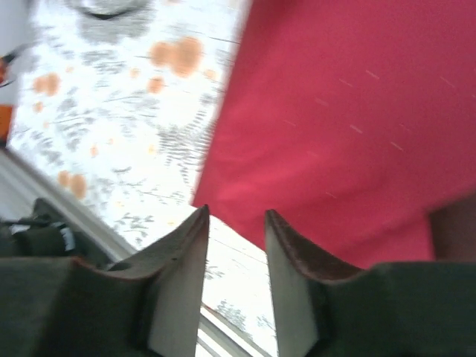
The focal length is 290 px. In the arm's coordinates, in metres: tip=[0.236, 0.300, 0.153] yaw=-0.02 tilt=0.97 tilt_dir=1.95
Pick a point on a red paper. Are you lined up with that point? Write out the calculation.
Red paper: at (346, 132)
Where the gripper would land if lowered vertically: (301, 200)
Offset right in the picture ≈ 0.034 m
Offset up in the picture ≈ 0.054 m
Picture right, in the arm's axes = (cos(yaw), sin(yaw)) = (cos(-0.02), sin(-0.02)) = (1.000, -0.020)
Picture up, in the arm's axes = (-sin(yaw), cos(yaw)) = (0.020, 1.000)
Move = offset right × picture right + offset up × picture up = 0.034 × (1.000, -0.020) + 0.054 × (0.020, 1.000) = (0.035, 0.053) m
Target = tip + move = (0.236, 0.300) + (0.035, 0.053) = (0.271, 0.353) m
Length of the move = √(0.035² + 0.053²) = 0.064 m
Lined up (within 0.02 m)? 0.064 ≥ 0.02, so no
